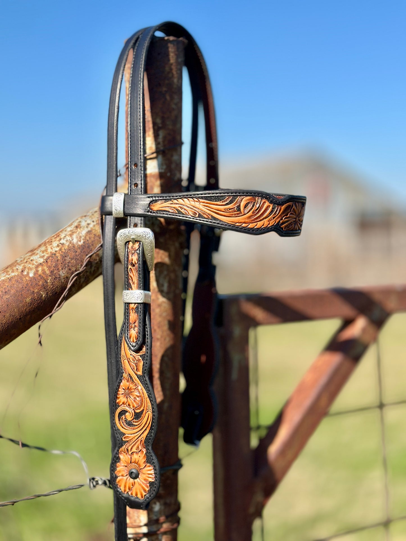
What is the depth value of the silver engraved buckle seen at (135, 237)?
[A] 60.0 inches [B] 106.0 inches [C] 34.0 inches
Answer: C
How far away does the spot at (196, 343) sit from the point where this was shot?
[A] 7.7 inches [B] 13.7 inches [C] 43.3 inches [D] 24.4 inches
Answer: C
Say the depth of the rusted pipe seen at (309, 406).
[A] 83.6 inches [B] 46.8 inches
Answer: B
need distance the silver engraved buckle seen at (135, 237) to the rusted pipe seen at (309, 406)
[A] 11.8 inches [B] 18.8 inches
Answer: B
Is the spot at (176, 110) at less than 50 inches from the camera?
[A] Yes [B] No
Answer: A
